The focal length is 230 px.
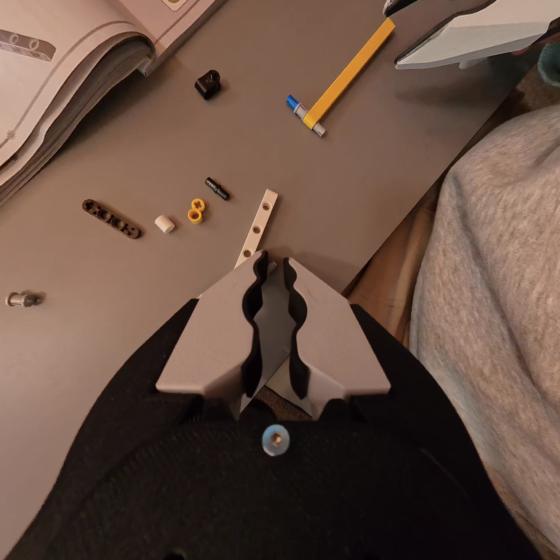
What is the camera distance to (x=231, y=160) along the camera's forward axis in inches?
5.87

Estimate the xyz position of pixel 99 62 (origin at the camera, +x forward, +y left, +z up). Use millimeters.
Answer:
(117, 90, 108)

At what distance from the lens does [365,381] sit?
0.066 meters

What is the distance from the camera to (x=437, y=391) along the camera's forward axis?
0.209 ft

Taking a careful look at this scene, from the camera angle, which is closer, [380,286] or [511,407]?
[511,407]

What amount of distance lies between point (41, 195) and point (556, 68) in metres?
0.404

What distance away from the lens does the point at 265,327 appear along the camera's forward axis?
154 millimetres

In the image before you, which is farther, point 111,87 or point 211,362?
point 111,87

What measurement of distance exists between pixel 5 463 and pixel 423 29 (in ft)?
1.272

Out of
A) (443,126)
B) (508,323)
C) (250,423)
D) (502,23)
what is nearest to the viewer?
(250,423)

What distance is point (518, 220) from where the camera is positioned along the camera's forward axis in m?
0.133

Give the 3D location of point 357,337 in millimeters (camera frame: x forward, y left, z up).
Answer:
(80, -26, -20)

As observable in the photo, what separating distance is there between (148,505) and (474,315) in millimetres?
195

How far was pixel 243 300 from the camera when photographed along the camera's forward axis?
3.76 inches

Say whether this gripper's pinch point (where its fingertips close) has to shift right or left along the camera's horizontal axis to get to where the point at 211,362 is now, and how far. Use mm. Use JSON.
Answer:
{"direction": "left", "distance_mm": 21}

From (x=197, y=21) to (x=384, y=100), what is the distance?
0.133m

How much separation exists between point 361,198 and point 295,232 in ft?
0.184

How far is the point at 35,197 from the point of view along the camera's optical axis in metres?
0.126

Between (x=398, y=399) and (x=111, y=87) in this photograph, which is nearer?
(x=398, y=399)

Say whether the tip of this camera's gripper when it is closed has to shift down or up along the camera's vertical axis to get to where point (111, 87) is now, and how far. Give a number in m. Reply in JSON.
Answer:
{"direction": "up", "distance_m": 0.089}

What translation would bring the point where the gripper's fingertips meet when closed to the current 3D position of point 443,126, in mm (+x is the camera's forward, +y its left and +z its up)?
(32, -128, 107)

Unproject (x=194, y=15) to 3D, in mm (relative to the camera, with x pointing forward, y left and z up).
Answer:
(141, 51, 159)

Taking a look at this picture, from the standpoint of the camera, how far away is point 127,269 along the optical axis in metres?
0.136

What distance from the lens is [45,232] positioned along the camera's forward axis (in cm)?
12.7

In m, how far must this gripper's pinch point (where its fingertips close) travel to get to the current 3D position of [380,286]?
0.106

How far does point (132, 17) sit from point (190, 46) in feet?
0.104

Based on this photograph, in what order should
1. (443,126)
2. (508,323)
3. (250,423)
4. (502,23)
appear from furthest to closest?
(443,126) → (508,323) → (502,23) → (250,423)
